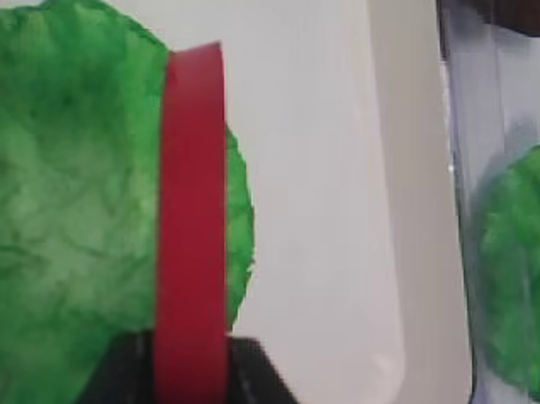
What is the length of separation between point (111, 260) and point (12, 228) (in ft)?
0.095

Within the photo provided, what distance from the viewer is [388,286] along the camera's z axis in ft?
1.029

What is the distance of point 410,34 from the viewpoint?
29.2 centimetres

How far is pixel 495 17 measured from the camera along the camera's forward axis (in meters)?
0.297

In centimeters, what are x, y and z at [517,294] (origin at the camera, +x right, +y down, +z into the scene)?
(9.1, 3.4, 32.6)

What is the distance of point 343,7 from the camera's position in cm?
29.5

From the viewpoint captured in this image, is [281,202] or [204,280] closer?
[204,280]

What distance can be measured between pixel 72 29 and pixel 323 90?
104 millimetres

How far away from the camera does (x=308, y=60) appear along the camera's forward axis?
288 mm

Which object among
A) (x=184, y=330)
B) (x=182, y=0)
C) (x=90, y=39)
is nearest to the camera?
(x=184, y=330)

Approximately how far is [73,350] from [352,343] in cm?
11.8

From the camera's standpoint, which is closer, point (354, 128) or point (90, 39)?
point (90, 39)

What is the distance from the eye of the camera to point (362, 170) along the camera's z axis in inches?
11.97

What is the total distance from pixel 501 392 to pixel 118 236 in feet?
0.567

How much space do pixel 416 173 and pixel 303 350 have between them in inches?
2.91

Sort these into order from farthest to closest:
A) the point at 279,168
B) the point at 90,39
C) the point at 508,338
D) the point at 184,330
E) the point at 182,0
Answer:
the point at 508,338 → the point at 279,168 → the point at 182,0 → the point at 90,39 → the point at 184,330

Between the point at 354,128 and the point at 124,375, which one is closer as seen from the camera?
the point at 124,375

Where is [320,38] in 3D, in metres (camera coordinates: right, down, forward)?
(0.017, -0.057, 0.290)

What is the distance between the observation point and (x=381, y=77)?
0.302 meters

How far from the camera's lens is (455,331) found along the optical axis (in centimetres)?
30.4

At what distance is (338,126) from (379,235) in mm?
44

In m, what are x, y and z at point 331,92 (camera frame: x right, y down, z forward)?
(0.022, -0.038, 0.294)

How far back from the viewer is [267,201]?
0.282 meters
